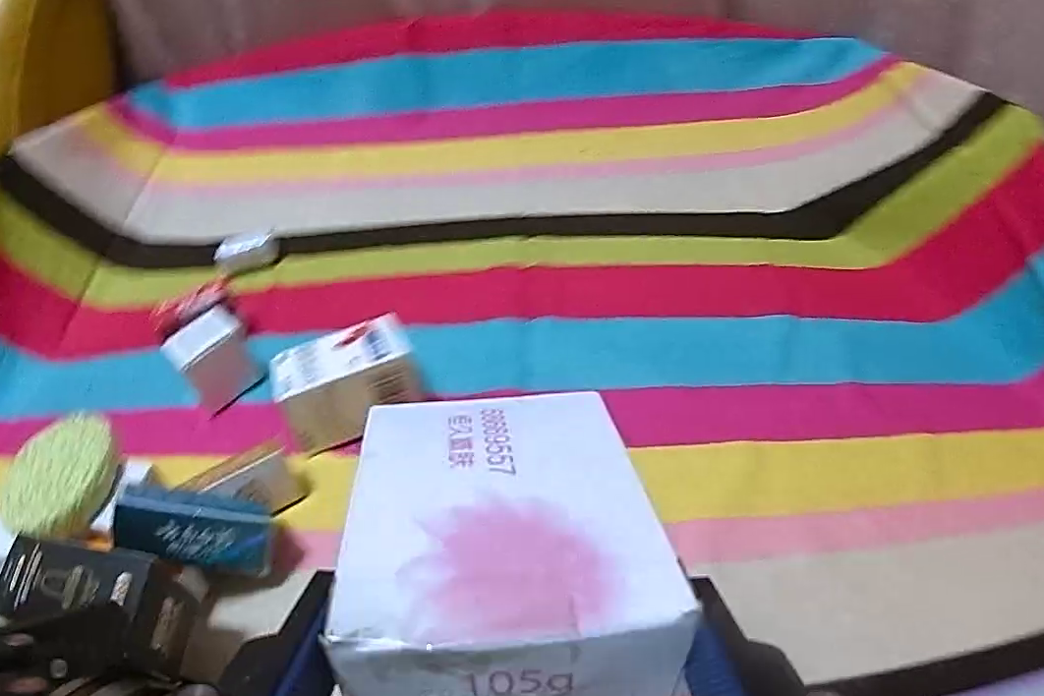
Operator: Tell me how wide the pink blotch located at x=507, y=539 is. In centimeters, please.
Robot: I'd say 3.8 cm.
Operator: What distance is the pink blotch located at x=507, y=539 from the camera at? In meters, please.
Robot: Roughly 0.116 m from the viewpoint.
